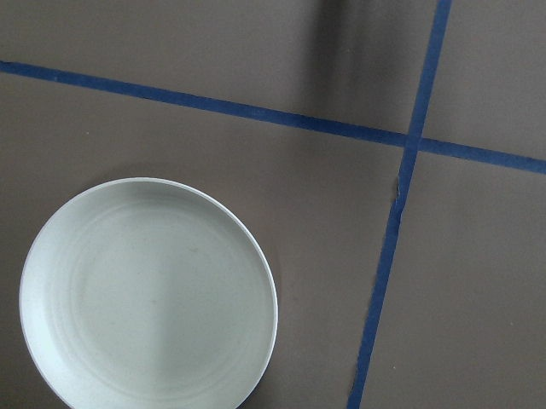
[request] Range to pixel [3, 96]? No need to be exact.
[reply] Its depth is about 0.32 meters.
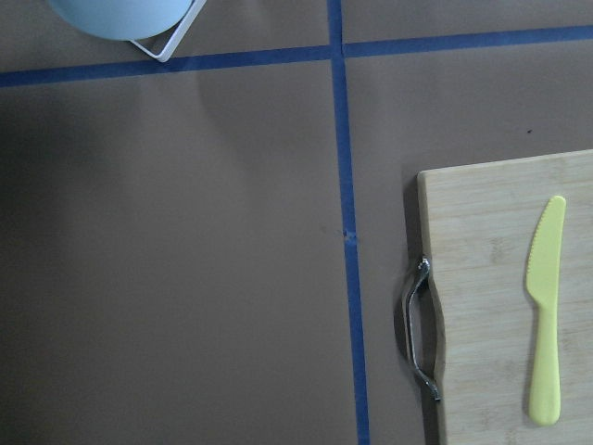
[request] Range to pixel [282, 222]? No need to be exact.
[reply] Its depth is about 0.32 meters.
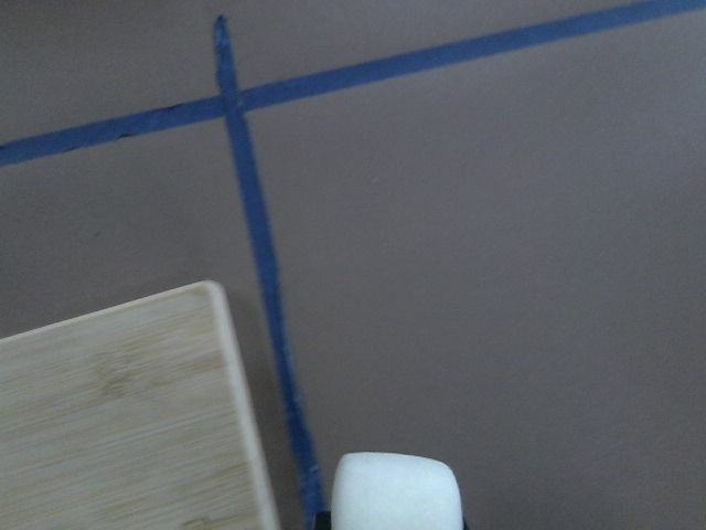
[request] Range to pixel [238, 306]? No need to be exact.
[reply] Its depth is about 0.22 meters.
